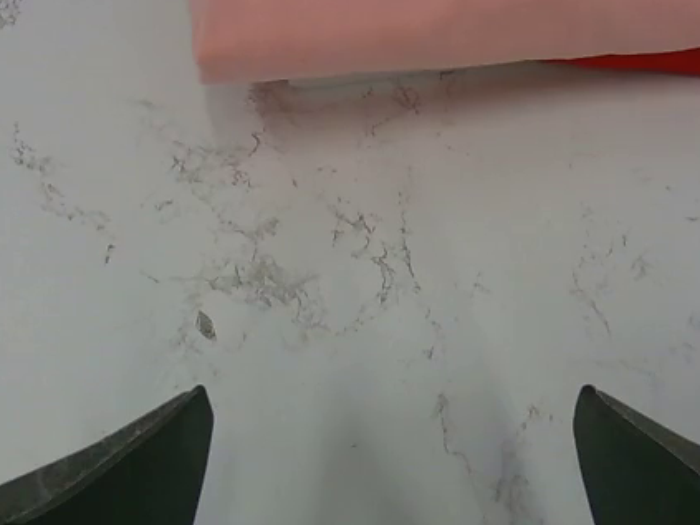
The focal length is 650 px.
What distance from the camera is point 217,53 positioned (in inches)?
9.42

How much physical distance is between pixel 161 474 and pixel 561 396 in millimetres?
146

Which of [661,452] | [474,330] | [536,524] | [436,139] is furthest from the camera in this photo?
[436,139]

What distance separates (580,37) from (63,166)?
224mm

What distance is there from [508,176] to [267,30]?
114mm

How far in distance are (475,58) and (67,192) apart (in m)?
0.179

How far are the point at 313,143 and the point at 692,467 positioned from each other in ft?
0.758

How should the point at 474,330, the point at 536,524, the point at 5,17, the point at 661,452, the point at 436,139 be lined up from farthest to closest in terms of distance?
the point at 5,17 → the point at 436,139 → the point at 474,330 → the point at 536,524 → the point at 661,452

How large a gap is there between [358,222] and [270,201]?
0.039 m

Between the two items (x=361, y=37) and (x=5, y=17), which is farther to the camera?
(x=5, y=17)

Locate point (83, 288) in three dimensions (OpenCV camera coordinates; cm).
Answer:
(-10.2, 1.1, 25.6)

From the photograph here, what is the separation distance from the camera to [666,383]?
21.6 centimetres

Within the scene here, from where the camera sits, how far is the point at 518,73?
317mm

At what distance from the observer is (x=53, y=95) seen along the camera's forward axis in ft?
1.065

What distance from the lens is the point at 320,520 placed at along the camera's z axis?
0.646ft

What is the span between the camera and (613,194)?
0.269 m

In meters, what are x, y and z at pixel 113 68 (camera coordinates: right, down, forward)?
(-0.115, -0.094, 0.334)

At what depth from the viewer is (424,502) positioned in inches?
7.78

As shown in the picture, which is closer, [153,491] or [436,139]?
[153,491]

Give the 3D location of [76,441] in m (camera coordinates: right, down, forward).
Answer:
(-0.091, 0.060, 0.218)

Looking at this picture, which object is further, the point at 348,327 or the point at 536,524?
the point at 348,327

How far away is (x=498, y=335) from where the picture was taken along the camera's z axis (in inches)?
9.12

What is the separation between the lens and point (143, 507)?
0.362 feet
